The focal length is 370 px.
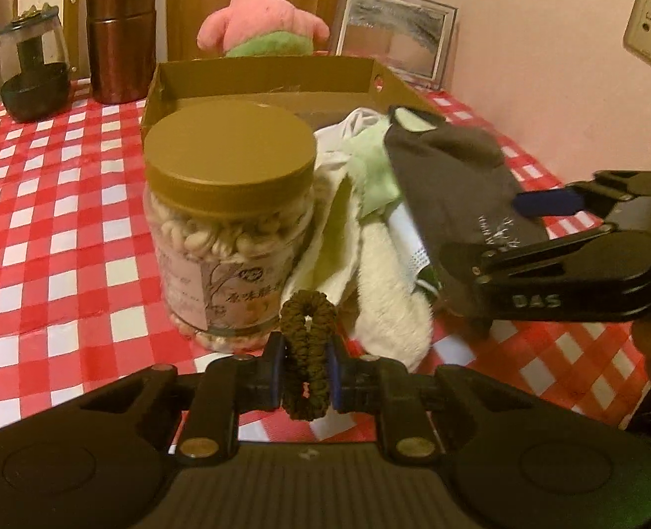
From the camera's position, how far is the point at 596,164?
424 mm

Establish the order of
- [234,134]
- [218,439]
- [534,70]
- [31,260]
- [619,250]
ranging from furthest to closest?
[534,70] → [31,260] → [234,134] → [619,250] → [218,439]

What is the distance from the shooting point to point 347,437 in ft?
0.708

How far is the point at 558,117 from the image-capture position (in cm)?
46.1

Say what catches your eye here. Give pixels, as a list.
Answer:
- dark brown fabric scrunchie (308, 353)

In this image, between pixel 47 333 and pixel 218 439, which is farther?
pixel 47 333

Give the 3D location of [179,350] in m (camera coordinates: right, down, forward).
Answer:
(-0.100, 0.060, 0.238)

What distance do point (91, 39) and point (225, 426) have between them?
0.581 metres

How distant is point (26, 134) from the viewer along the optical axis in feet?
1.258

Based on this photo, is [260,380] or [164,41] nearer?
[260,380]

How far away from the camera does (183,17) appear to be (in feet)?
1.750

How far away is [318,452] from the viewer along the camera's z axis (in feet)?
0.201

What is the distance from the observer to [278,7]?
19.00 inches

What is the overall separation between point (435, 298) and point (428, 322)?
0.032 meters

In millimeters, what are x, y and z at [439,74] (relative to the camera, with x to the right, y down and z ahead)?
(215, -349, 599)

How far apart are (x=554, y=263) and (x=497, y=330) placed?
0.160 metres

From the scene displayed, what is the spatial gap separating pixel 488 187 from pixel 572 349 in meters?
0.177

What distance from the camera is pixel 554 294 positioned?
0.133m
